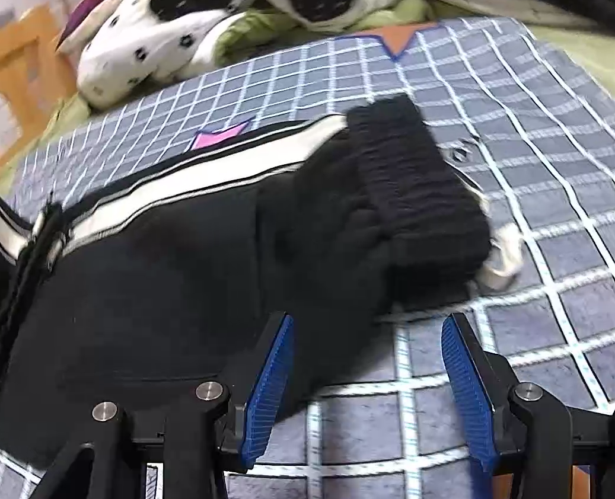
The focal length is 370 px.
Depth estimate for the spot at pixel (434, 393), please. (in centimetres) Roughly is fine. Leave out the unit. 15
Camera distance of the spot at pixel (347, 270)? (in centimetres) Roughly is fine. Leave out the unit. 17
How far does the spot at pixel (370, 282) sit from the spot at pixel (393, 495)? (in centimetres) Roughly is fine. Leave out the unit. 9
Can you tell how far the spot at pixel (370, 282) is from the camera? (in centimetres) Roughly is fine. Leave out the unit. 16
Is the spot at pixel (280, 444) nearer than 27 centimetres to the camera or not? Yes.
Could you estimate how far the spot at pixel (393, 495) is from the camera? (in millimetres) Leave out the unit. 122
